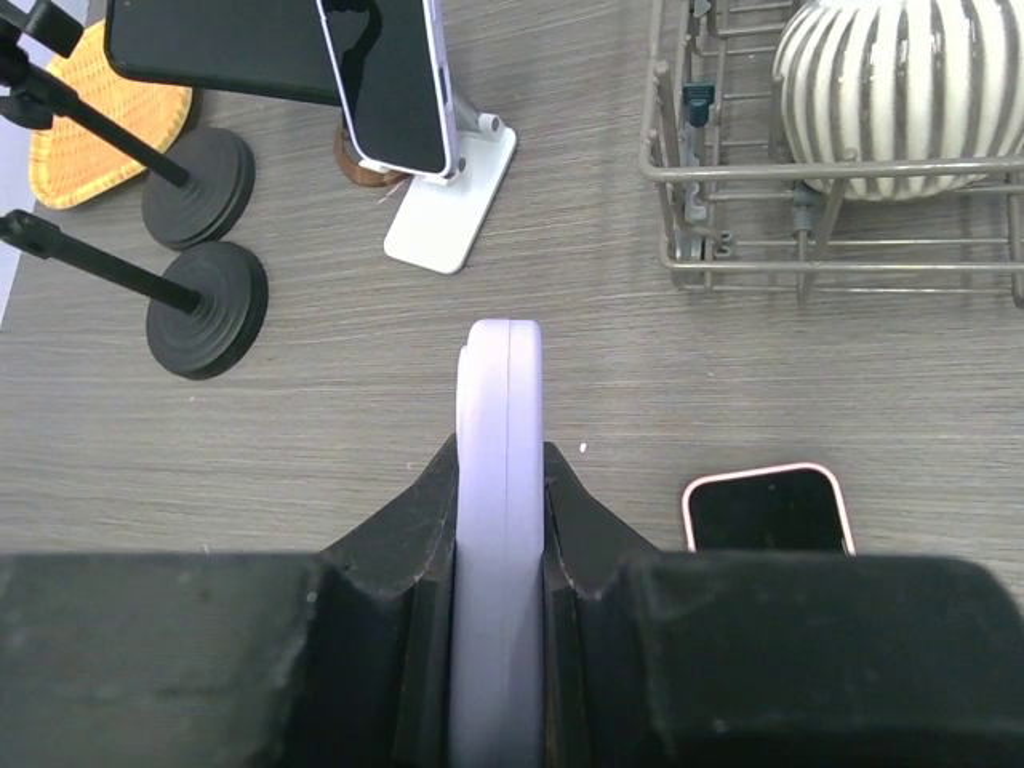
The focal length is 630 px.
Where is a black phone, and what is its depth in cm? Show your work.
Location: (788, 508)
Edge pixels: (682, 505), (845, 509)
Size in pixels = √((845 - 682)² + (509 - 505)²) = 163 px
Physical size ≈ 7.5 cm
Distance from the camera = focal length · physical size / size in pixels = 630 · 7.5 / 163 = 29.0 cm
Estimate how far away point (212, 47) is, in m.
0.363
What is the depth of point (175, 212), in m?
0.515
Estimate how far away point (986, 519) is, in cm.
28.2
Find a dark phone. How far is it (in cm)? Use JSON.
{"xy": [378, 39], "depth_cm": 32.9}
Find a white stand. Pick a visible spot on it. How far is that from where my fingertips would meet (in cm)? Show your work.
Where the fingertips would meet: at (502, 459), depth ≈ 14.9 cm
White stand: at (432, 236), depth ≈ 42.3 cm
Forward = object depth - fingertip depth = 42.3 - 14.9 = 27.4 cm
Right of the fingertips ≈ -5.2 cm
Down from the fingertips ≈ -11.7 cm
Total distance = √(forward² + right² + down²) = √(27.4² + (-5.2)² + (-11.7)²) = 30.2 cm
